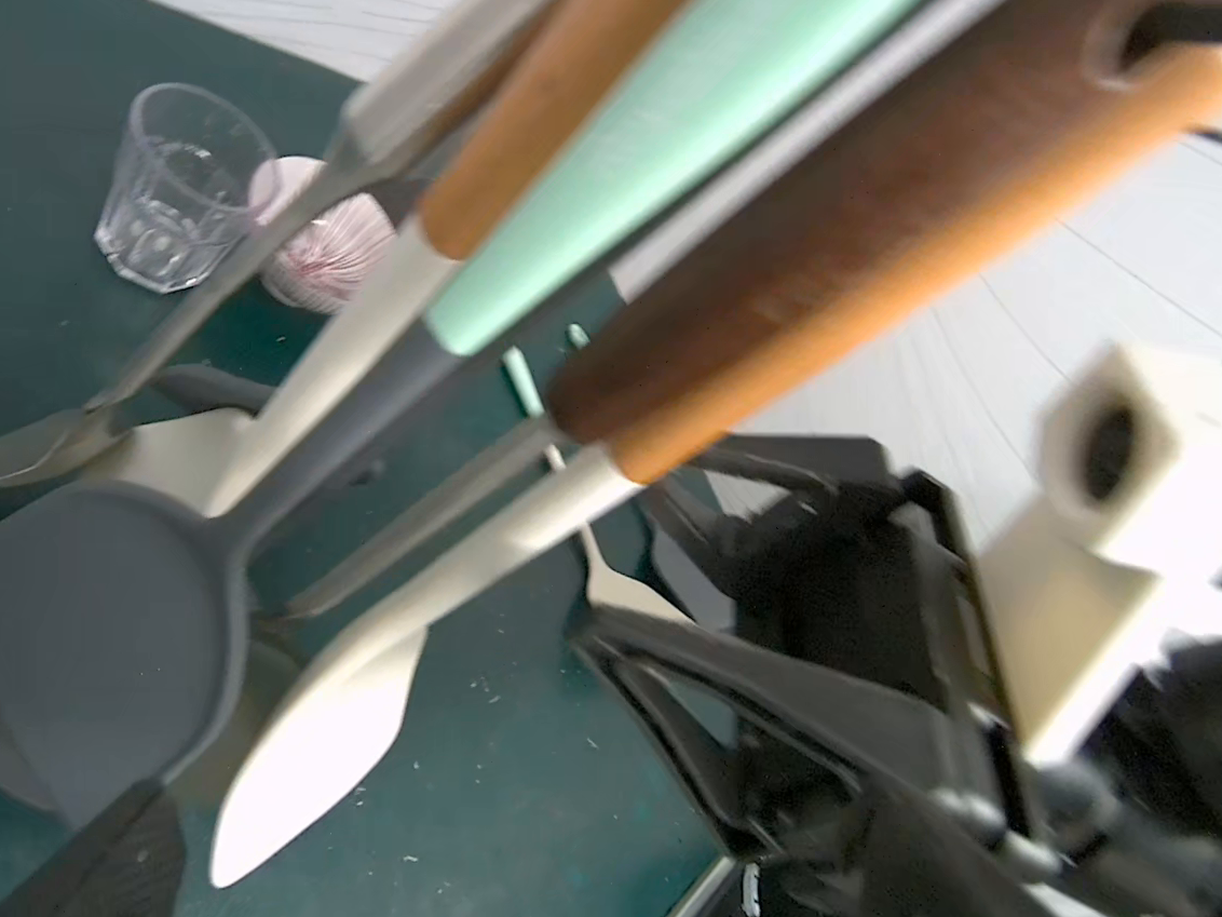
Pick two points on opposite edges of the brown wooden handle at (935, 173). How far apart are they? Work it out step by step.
Physical span ≈ 2.6 cm
Edges: (880, 98), (996, 256)
Apparent span = √((996 - 880)² + (256 - 98)²) = 196 px
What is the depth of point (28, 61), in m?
0.456
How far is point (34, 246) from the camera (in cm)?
40.4
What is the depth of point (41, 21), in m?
0.477
